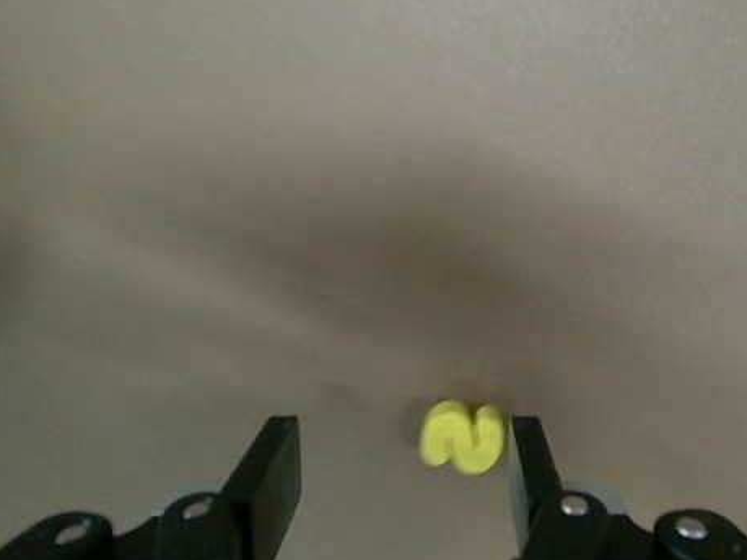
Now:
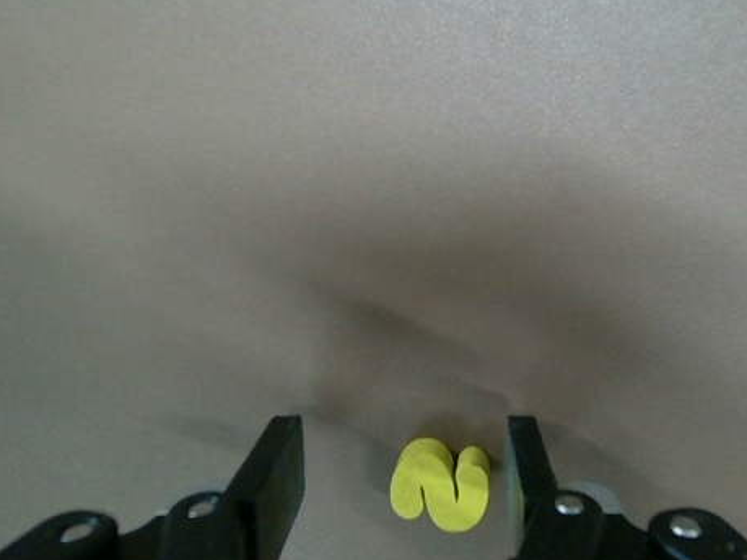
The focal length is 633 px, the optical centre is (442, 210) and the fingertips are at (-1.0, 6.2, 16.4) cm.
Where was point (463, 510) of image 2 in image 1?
[481, 455]
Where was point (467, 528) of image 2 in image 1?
[486, 469]
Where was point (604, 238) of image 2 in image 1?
[587, 237]
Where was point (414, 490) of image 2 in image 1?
[440, 443]
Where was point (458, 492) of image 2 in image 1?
[476, 442]
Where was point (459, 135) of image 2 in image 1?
[448, 140]
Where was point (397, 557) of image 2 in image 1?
[428, 498]
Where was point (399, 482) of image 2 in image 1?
[427, 437]
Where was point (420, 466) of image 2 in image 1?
[444, 424]
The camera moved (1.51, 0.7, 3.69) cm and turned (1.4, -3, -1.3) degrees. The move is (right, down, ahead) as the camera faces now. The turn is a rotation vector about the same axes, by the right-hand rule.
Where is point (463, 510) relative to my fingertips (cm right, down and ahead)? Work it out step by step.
In image 1: (481, 455)
Lens distortion: small
With the camera's turn undone = (481, 455) rotated by (-1.4, 3, 1.3) degrees = (509, 475)
Shift in x = 509 - 463 = 46 px
Pixels from centre = 509 - 442 = 67 px
Depth = (focal length * move right - pixels from centre * move ahead) / shift = (633 * 1.51 - 67 * 3.69) / 46 = (955.83 - 247.23) / 46 = 708.6 / 46 = 15.4 cm
Right of the camera = (x - centre x) * depth / focal length = (463 - 442) * 15.4 / 633 = 0.5 cm
Down from the camera = (y - centre y) * depth / focal length = (510 - 210) * 15.4 / 633 = 7.3 cm
From the fingertips = (right, down, depth) - fingertips = (0.5, 7.3, 15.4) - (-1.0, 6.2, 16.4) = (1.5, 1.1, -1.0) cm
Between the fingers? maybe
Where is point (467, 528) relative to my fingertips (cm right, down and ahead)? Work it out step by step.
In image 1: (486, 469)
Lens distortion: small
With the camera's turn undone = (486, 469) rotated by (-1.4, 3, 1.3) degrees = (514, 490)
Shift in x = 514 - 467 = 47 px
Pixels from centre = 514 - 442 = 72 px
Depth = (focal length * move right - pixels from centre * move ahead) / shift = (633 * 1.51 - 72 * 3.69) / 47 = (955.83 - 265.68) / 47 = 690.15 / 47 = 14.7 cm
Right of the camera = (x - centre x) * depth / focal length = (467 - 442) * 14.7 / 633 = 0.6 cm
Down from the camera = (y - centre y) * depth / focal length = (528 - 210) * 14.7 / 633 = 7.4 cm
From the fingertips = (right, down, depth) - fingertips = (0.6, 7.4, 14.7) - (-1.0, 6.2, 16.4) = (1.6, 1.2, -1.7) cm
Between the fingers? maybe
